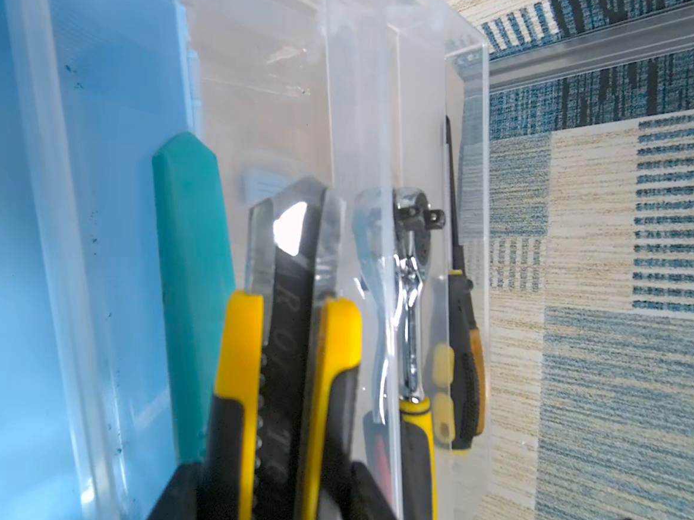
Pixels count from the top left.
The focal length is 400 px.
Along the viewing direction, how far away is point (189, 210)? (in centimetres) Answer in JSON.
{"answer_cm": 11.8}
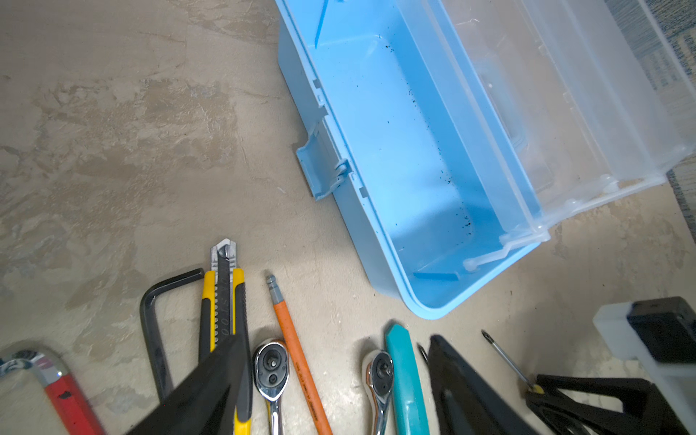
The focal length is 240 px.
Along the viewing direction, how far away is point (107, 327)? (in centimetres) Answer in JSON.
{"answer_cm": 17.1}
